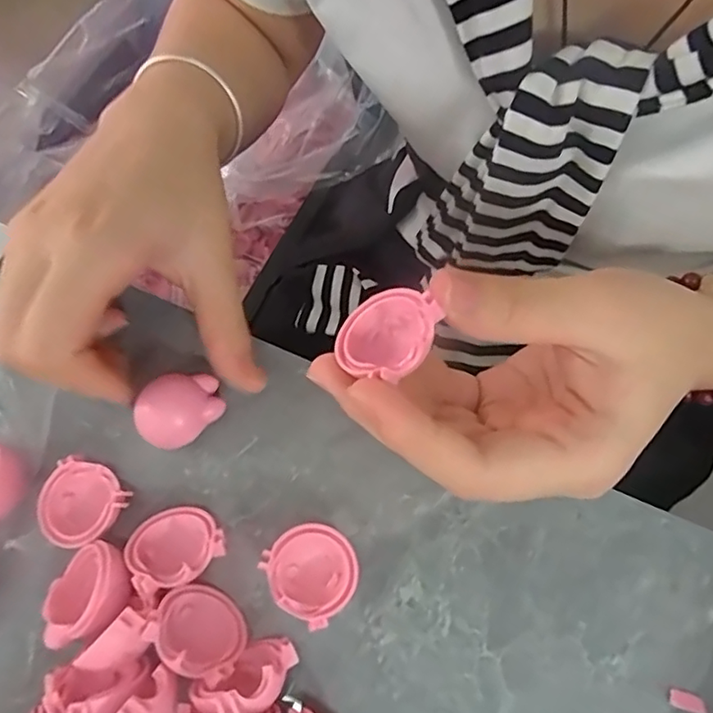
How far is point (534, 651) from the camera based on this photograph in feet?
0.61

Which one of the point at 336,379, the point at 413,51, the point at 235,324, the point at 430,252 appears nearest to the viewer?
the point at 336,379

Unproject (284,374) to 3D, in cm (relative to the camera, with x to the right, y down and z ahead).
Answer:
(-2.9, 0.7, 23.3)

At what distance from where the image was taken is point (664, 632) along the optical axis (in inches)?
7.40

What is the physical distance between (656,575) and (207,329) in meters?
0.18

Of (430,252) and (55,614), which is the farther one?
(430,252)

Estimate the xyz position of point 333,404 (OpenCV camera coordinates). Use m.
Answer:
(-0.009, 0.019, 0.228)

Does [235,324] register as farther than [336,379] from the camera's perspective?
Yes

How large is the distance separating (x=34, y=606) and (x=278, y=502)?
96 mm

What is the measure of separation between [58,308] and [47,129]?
0.63 m

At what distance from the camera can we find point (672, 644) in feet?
0.61

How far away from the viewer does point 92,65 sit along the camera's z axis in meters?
0.73

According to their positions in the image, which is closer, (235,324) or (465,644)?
(465,644)

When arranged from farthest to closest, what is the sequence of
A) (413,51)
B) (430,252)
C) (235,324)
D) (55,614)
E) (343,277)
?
(343,277) → (430,252) → (413,51) → (235,324) → (55,614)

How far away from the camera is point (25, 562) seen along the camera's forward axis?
213 mm

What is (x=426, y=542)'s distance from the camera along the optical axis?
204 millimetres

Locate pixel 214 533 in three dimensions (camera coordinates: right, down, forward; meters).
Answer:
(-0.049, 0.061, 0.195)

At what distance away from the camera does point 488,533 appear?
20.4 cm

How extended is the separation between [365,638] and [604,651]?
78mm

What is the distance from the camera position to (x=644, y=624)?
7.45 inches

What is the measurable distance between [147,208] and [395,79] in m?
0.15

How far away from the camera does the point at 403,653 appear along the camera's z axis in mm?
189

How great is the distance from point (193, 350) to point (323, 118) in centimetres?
53.3
